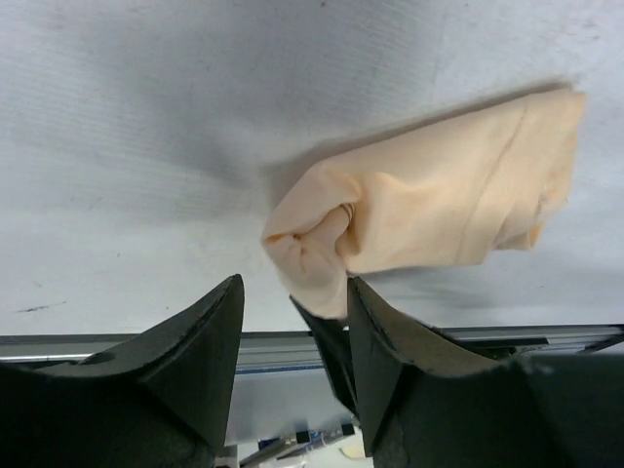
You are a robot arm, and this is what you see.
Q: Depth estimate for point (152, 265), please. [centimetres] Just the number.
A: 20.5
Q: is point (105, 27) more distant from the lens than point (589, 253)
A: no
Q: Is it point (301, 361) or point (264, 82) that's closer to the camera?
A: point (264, 82)
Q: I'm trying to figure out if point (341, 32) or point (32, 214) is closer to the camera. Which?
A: point (341, 32)
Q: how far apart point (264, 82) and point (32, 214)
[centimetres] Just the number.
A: 11.2
